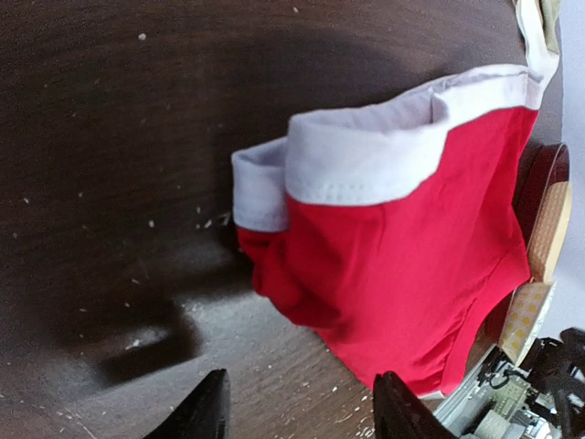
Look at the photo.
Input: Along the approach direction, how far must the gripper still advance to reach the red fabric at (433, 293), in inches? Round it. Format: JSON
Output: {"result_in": 3}
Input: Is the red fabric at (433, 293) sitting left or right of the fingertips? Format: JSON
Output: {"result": "right"}
